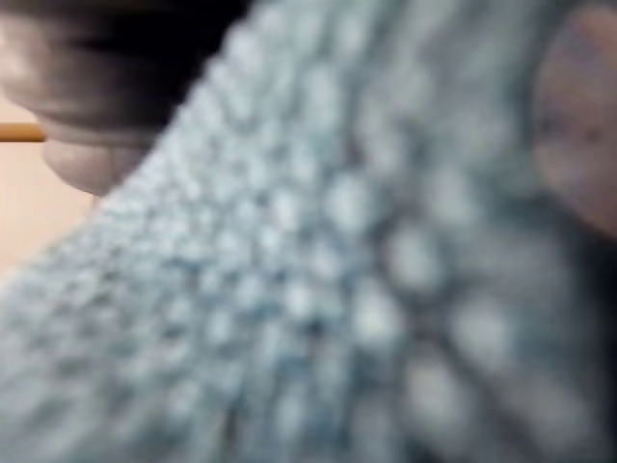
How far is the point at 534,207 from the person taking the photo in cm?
1.2

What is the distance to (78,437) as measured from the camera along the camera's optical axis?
1.3 cm

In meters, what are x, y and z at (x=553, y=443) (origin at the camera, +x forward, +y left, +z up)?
(0.010, -0.009, -0.007)

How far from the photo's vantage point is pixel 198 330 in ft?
0.056

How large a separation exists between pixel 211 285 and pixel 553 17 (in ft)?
0.072

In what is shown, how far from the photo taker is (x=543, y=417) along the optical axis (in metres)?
0.010

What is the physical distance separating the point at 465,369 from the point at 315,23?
1.9 centimetres

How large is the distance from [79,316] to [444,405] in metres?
0.019

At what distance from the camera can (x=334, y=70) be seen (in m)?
0.017

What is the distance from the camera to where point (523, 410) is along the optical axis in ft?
0.033

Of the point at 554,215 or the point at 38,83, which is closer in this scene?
the point at 554,215

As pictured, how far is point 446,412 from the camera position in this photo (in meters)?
0.010

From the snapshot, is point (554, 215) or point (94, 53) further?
point (94, 53)

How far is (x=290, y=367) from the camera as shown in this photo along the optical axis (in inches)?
0.58

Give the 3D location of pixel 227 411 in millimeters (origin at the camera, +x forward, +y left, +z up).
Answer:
(15, 4, -9)

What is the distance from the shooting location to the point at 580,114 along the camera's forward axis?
0.042 feet

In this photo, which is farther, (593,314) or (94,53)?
(94,53)

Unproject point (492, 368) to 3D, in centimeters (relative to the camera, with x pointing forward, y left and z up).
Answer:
(1.0, -0.7, -0.4)
